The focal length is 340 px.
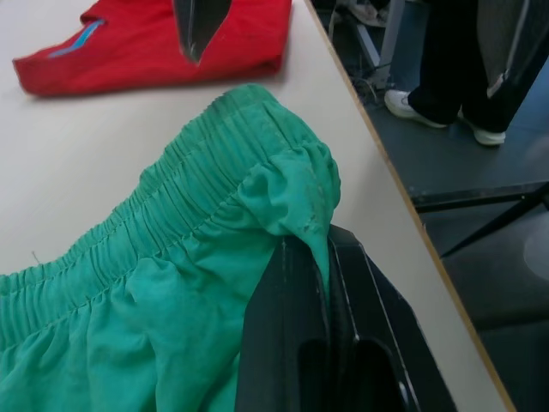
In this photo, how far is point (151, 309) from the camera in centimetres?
9.9

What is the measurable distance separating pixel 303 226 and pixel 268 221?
1.6cm

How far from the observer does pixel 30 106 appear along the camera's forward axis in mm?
304

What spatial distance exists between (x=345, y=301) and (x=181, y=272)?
0.200ft

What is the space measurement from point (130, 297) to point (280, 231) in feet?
0.193

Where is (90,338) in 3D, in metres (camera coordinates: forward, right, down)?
(0.104, -0.057, 0.041)

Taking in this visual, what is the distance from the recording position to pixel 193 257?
4.12 inches

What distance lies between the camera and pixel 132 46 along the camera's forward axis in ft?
1.049

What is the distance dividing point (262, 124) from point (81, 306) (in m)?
0.089

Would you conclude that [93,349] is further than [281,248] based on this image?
Yes

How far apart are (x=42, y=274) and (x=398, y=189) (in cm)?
18.5

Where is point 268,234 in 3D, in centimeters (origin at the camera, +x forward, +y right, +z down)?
(9.9, -0.2, 0.9)

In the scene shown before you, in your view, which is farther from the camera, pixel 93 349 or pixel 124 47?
pixel 124 47

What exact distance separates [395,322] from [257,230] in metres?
0.049

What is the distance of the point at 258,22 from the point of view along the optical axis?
325 mm

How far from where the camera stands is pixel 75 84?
0.969 feet

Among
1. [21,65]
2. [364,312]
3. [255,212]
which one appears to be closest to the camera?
[364,312]

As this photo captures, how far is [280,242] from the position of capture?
0.247 ft

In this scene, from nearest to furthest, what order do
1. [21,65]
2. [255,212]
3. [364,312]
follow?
[364,312] → [255,212] → [21,65]

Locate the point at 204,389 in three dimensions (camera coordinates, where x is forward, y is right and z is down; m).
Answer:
(0.091, -0.019, 0.050)

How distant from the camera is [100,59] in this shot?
1.007 feet

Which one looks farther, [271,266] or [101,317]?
[101,317]

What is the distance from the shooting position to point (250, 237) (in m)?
0.101
